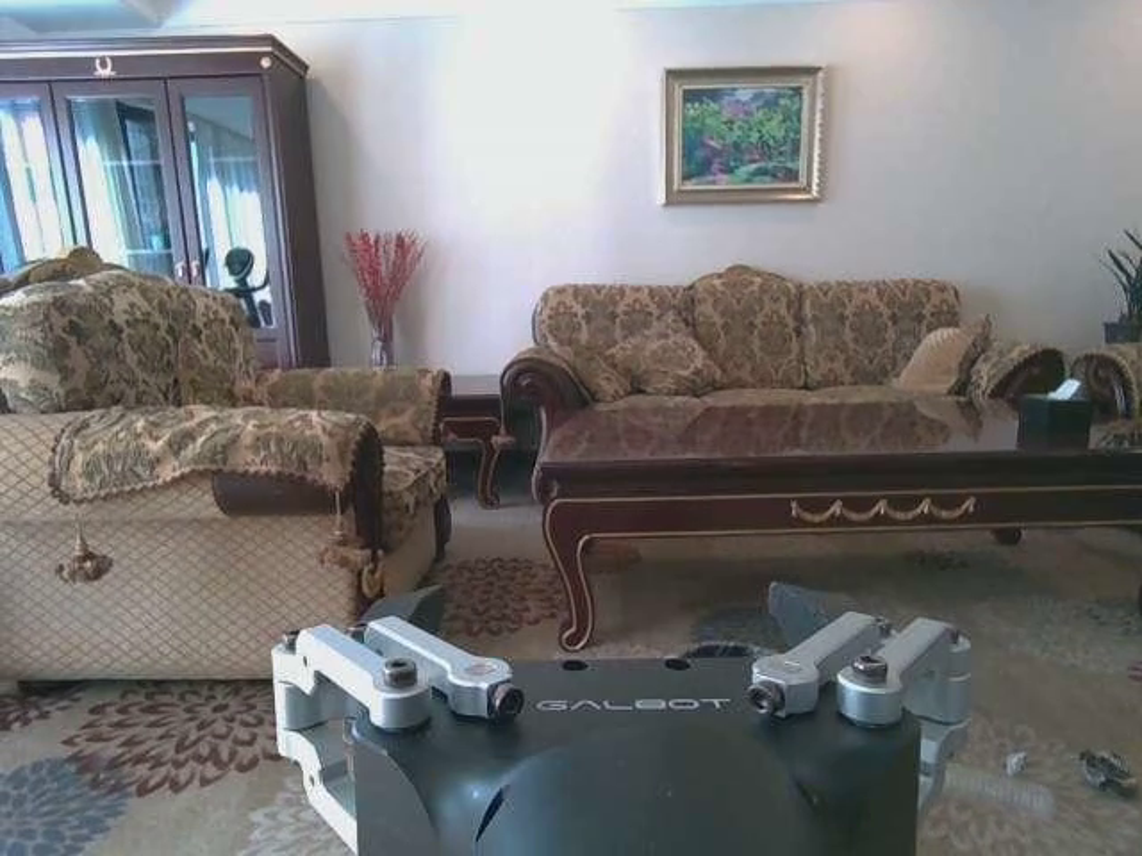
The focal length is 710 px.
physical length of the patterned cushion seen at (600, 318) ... 75.8 cm.
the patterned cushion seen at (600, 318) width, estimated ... 29.3 cm.
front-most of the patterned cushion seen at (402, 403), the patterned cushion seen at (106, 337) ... The patterned cushion seen at (106, 337).
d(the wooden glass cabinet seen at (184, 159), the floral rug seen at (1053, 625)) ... 378.7 cm.
